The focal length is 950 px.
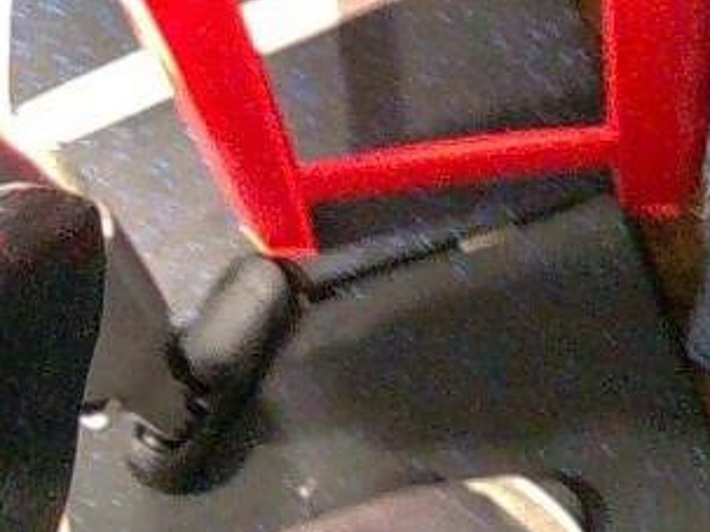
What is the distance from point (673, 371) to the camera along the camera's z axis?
635 millimetres

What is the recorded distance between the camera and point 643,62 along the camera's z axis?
0.50 metres

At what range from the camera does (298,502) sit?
68.2 cm

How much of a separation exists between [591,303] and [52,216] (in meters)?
0.61

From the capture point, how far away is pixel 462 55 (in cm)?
73.7

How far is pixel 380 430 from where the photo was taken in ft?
2.23

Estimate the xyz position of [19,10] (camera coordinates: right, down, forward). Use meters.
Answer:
(-0.303, -0.231, 0.846)

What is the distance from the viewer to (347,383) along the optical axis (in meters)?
0.70

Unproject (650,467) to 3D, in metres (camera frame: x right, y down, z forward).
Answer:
(0.196, 0.133, 0.628)

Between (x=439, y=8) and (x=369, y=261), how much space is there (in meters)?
0.21

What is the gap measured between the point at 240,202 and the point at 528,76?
0.25 metres

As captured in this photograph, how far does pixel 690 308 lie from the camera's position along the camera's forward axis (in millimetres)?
641

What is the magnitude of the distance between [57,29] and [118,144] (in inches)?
5.35

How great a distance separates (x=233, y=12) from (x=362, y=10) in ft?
1.11

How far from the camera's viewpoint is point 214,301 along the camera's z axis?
2.321 feet

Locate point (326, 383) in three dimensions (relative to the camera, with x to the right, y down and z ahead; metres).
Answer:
(-0.021, 0.086, 0.702)

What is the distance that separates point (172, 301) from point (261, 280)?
7.8 cm

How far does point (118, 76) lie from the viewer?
2.578 ft
